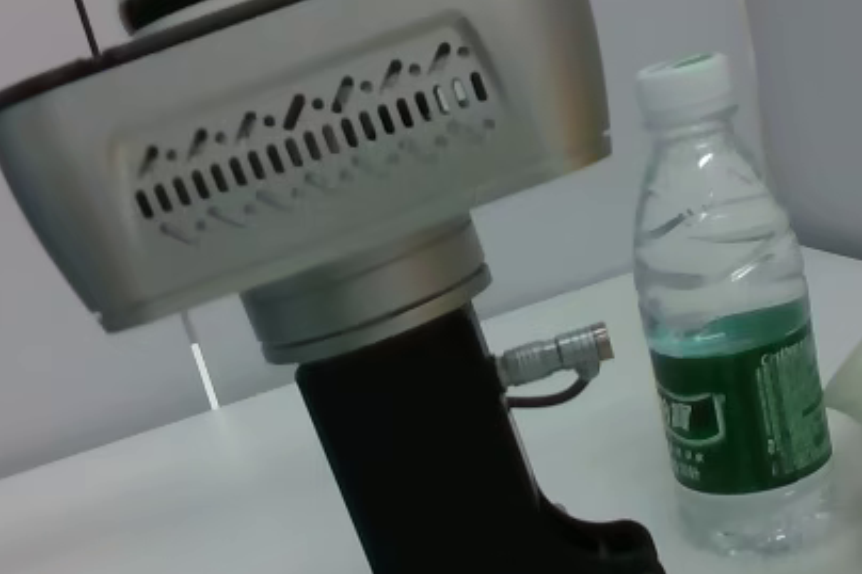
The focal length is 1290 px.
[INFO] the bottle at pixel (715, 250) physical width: 5.7 cm
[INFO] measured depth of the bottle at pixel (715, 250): 43.4 cm
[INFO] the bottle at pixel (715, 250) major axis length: 17.7 cm
